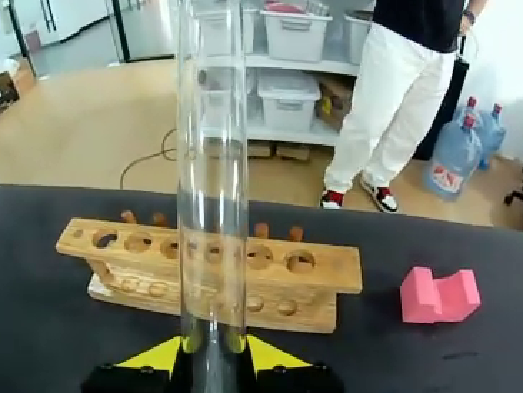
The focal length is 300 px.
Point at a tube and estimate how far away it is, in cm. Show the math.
Pixel: (210, 53)
Endpoints: (180, 247), (245, 247)
Size in the image = 245 − 180 = 65 px
Physical size ≈ 1.9 cm
Distance = focal length × physical size ÷ size in the image = 300 × 1.9 ÷ 65 = 8.8 cm
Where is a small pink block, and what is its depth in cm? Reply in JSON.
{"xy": [420, 305], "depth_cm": 22.4}
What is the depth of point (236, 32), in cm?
8.1
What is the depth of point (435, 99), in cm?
85.0
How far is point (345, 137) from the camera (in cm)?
109.3
